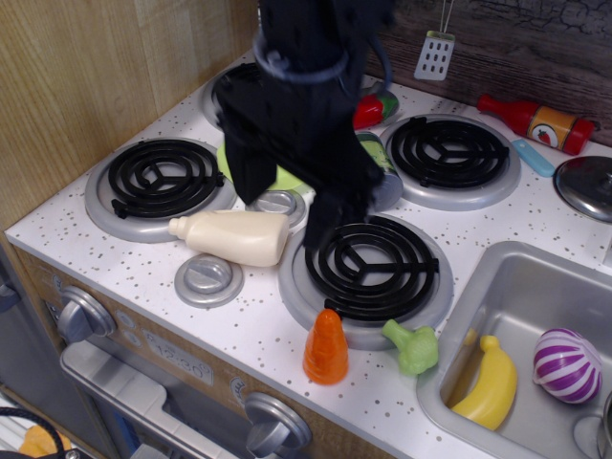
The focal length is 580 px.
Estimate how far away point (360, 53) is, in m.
0.269
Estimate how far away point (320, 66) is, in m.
0.243
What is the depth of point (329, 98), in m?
0.268
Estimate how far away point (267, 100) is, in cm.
26.9
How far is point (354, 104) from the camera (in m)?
0.296
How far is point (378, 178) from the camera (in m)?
0.268
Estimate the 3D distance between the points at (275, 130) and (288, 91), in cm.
2.8
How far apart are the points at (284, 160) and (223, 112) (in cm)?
4.5
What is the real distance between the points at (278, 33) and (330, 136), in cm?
6.1
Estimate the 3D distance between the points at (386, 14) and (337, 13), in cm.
3.4
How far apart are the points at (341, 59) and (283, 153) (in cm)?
6.7
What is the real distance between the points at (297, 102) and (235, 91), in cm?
5.5
